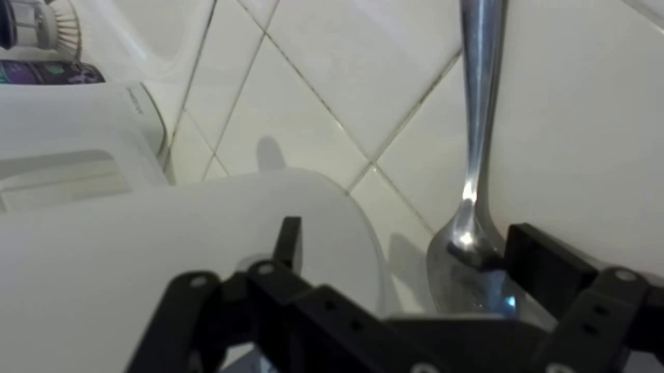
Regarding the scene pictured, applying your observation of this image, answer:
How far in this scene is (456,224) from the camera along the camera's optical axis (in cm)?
17.1

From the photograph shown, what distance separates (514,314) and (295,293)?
108 millimetres

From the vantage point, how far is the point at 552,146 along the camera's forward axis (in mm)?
141

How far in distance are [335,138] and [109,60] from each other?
337mm

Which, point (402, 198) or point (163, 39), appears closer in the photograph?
point (402, 198)

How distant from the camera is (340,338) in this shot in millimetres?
80

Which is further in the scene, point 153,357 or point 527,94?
point 527,94

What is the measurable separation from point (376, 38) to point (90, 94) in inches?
5.36

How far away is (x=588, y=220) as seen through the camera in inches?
5.41

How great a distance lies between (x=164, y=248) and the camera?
0.141 meters

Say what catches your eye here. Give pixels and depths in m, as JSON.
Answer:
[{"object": "tiled worktop", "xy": [332, 118], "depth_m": 0.211}, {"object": "metal spoon", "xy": [468, 207], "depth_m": 0.166}]

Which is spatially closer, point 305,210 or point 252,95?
point 305,210

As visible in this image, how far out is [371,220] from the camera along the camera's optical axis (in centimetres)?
20.7

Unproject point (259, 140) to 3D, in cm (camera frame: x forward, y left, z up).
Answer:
(26.0, 5.0, 3.2)

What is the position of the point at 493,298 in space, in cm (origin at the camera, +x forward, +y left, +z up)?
(16.4, -6.9, -4.8)

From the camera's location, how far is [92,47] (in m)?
0.443

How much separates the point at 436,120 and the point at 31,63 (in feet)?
1.459

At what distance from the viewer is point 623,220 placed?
0.130 meters
